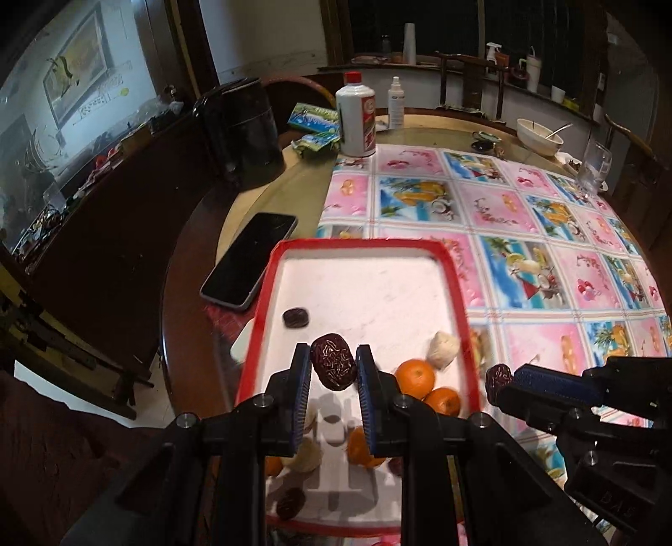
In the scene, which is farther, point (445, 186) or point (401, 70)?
point (401, 70)

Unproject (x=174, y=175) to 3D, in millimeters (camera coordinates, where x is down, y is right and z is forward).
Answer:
(-558, -819, 1066)

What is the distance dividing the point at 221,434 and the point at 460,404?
0.194 metres

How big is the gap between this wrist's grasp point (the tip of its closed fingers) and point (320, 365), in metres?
0.020

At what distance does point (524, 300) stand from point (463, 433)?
27.9 centimetres

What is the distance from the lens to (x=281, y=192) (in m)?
0.440

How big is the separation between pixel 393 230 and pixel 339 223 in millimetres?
78

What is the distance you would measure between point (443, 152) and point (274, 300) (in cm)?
49.8

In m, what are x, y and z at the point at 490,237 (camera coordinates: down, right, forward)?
(-0.067, 0.230, 0.325)

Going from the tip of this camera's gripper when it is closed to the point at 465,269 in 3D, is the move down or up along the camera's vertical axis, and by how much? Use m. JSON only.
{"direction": "up", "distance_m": 0.053}

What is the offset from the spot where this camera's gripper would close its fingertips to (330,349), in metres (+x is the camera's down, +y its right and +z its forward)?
(-0.005, -0.001, -0.016)

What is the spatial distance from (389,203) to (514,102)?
4.828 feet

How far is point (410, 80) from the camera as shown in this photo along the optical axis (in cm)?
110.5

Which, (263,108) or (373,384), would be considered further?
(263,108)

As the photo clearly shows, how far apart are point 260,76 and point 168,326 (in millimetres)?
1716

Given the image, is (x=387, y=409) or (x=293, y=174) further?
(x=293, y=174)

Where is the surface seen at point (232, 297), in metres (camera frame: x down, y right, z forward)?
(0.016, -0.122, 0.296)

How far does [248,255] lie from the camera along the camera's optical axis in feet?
1.091

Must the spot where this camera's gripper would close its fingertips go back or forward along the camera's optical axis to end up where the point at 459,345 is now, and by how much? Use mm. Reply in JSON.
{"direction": "forward", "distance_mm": 80}

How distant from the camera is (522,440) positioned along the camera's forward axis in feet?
0.546

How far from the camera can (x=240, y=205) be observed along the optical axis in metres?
0.488

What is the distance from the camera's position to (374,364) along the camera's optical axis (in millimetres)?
102

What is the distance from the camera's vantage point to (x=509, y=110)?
1.000 meters

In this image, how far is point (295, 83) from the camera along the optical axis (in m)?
1.250

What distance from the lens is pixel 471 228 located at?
0.340 m

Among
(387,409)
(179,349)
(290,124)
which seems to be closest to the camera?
(387,409)

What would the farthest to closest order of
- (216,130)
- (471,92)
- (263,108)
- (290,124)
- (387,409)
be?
1. (471,92)
2. (290,124)
3. (263,108)
4. (216,130)
5. (387,409)
